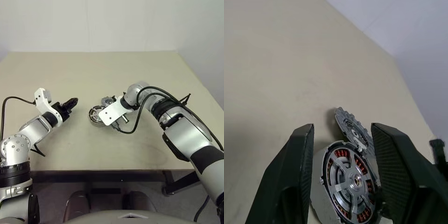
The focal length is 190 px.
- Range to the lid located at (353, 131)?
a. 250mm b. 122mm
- a
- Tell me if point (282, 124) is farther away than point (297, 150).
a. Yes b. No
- a
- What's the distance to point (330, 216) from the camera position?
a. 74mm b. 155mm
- b
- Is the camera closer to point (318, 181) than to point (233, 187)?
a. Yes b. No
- b
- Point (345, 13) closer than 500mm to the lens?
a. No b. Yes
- a
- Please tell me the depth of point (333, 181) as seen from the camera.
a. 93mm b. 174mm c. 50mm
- b
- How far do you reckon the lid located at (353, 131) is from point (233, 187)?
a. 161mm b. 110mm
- a
